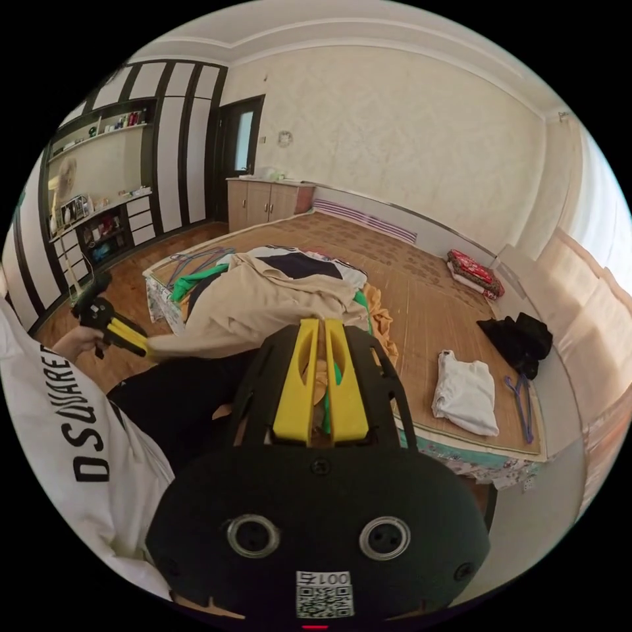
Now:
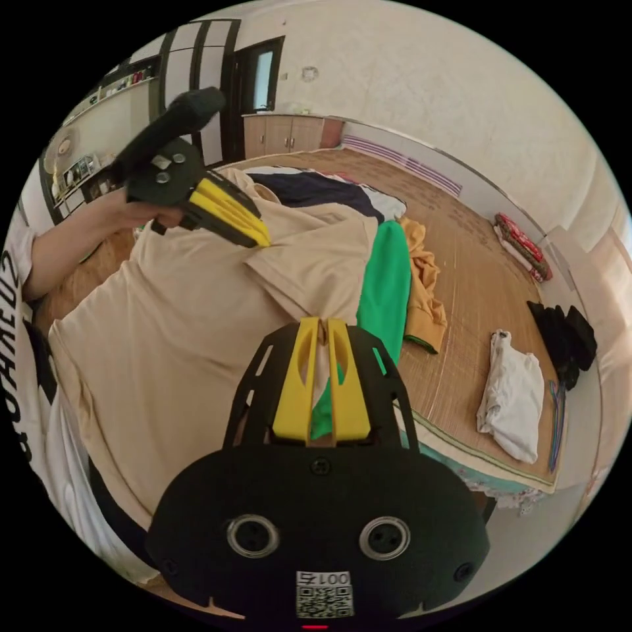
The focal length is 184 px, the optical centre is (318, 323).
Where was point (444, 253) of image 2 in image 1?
[398, 303]
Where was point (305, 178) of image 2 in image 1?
[295, 260]
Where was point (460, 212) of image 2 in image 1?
[415, 258]
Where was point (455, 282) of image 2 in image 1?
[407, 324]
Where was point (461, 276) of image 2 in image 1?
[411, 318]
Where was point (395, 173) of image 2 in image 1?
[359, 233]
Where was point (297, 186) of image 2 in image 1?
[290, 269]
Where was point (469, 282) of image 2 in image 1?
[419, 320]
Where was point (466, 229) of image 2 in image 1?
[419, 274]
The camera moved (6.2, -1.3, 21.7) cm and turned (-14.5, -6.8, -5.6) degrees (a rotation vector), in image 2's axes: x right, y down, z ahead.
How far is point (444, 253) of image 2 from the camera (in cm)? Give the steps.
Match in image 1: (398, 303)
Lens distortion: too large to triangulate
Estimated depth ≈ 52.3 cm
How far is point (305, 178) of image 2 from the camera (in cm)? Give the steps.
Match in image 1: (295, 260)
Lens distortion: too large to triangulate
Estimated depth ≈ 48.6 cm
